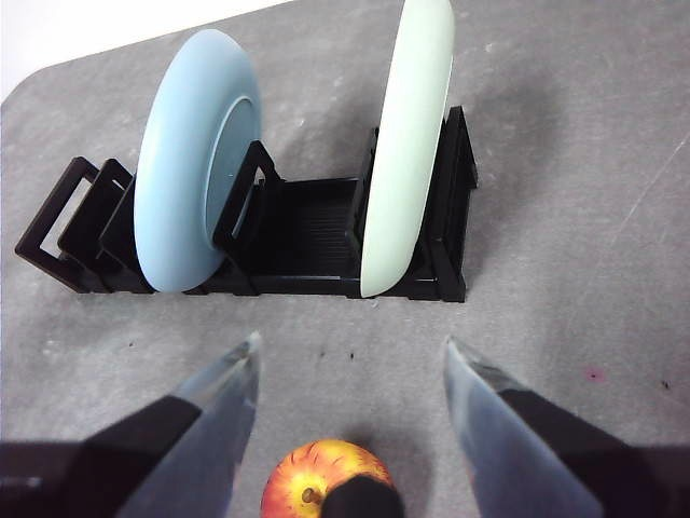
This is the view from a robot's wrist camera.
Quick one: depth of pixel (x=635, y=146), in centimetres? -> 37.1cm
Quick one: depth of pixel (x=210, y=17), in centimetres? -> 75.5cm
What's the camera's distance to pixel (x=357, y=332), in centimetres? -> 36.8cm
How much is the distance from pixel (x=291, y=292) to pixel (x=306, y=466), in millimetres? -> 170mm
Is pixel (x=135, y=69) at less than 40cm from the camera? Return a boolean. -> false
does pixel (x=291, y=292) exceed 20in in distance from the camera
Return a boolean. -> false
